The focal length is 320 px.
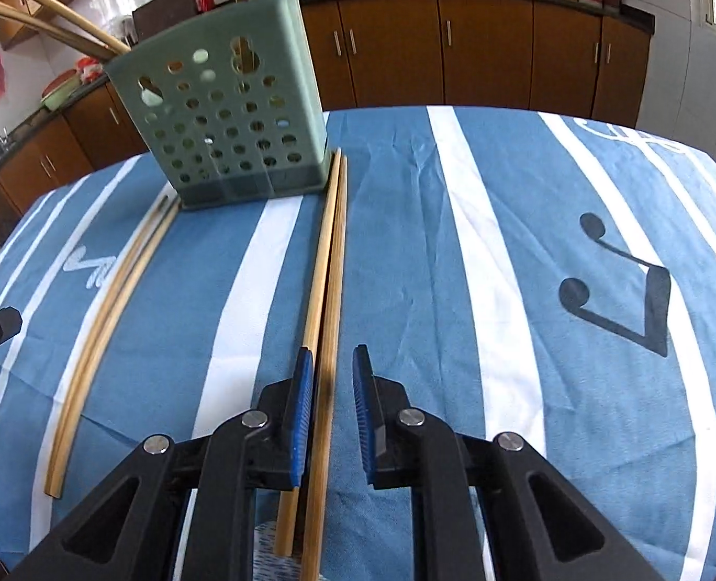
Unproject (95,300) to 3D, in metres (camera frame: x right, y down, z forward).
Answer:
(-0.207, 0.011, 0.194)

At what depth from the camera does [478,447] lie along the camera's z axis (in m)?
0.07

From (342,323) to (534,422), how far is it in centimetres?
10.5

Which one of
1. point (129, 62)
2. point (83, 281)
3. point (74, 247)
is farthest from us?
point (74, 247)

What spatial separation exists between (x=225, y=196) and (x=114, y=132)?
167.3cm

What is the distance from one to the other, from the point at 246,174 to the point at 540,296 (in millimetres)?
209

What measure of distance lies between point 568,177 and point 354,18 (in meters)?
1.17

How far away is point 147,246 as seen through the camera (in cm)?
22.0

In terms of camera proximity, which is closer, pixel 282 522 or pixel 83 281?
pixel 282 522

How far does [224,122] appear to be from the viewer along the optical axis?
0.584 feet

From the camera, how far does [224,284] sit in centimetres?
18.7

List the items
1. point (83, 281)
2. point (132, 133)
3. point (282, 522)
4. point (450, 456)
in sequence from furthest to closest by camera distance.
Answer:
point (132, 133) → point (83, 281) → point (282, 522) → point (450, 456)

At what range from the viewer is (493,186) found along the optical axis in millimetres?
213

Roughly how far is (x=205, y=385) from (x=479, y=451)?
0.13 metres

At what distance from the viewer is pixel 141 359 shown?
0.16 meters

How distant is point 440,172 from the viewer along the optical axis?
0.23 m

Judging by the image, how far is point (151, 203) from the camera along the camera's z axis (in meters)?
0.26

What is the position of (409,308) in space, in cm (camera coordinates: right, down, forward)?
(2.6, 0.9, 16.2)

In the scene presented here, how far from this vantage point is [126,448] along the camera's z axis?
126 millimetres

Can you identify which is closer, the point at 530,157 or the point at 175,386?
the point at 175,386

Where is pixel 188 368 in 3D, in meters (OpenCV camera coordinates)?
(-0.090, 0.043, 0.154)

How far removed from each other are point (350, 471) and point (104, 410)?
0.15 meters

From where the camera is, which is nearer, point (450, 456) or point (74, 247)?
point (450, 456)
